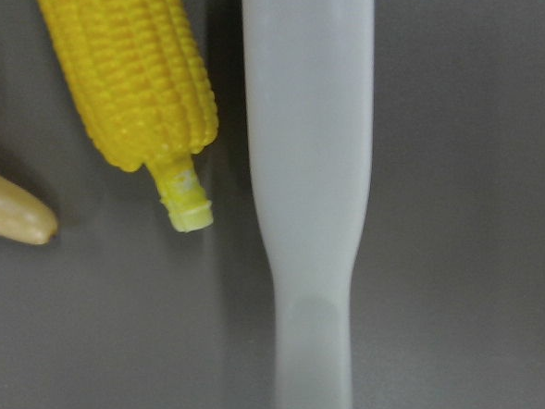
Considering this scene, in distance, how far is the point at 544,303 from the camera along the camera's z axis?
0.674 ft

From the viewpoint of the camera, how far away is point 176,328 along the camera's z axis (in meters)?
0.21

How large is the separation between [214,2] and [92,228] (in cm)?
11.6

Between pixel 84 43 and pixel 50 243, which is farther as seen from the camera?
pixel 50 243

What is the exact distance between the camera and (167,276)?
20.6 centimetres

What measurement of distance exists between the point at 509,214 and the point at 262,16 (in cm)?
14.9

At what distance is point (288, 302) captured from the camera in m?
0.13

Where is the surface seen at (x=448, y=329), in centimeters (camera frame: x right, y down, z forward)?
(8.6, 6.1, 20.9)

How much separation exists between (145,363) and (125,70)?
143mm

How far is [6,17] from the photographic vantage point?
18.7 cm

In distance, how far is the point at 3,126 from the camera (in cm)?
19.5

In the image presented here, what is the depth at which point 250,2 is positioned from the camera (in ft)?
0.40

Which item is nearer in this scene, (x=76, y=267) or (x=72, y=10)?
(x=72, y=10)

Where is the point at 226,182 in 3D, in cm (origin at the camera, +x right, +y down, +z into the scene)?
(-2.1, -1.0, 19.7)

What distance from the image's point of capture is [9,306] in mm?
210

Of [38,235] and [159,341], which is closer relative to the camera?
[38,235]

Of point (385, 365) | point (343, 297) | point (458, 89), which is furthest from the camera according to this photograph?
point (385, 365)

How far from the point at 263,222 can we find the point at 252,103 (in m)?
0.04

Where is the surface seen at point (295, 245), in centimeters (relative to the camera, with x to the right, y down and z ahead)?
(0.7, 1.2, 12.5)

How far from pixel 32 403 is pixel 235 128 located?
17.7cm

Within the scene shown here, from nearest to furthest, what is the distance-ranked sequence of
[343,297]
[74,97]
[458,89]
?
[343,297]
[74,97]
[458,89]

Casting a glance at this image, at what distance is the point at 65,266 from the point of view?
206 mm

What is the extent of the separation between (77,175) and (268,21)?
125mm
